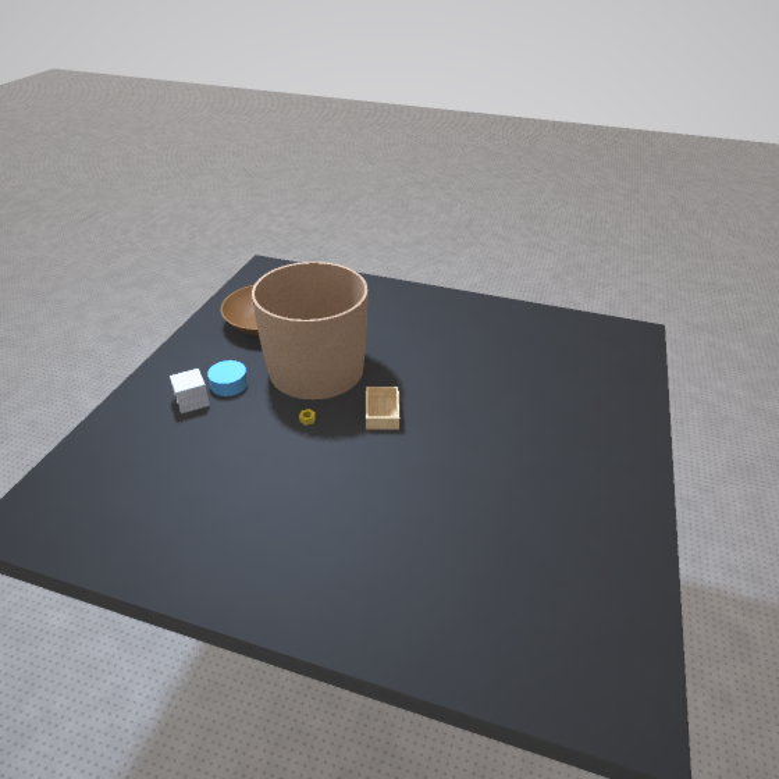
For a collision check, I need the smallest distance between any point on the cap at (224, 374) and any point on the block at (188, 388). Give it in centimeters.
1.0
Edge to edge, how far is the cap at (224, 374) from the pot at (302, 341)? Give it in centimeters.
3.0
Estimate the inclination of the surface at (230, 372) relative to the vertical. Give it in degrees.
90
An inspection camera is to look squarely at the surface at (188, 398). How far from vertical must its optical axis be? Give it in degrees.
90
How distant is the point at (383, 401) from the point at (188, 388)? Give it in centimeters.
26.7
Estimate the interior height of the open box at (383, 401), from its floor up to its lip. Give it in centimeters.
1.8
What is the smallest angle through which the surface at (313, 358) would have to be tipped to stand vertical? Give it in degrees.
3
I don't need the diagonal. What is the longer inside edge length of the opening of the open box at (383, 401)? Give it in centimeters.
6.0
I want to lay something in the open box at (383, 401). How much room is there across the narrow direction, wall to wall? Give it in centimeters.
4.0
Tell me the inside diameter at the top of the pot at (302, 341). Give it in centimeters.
15.0
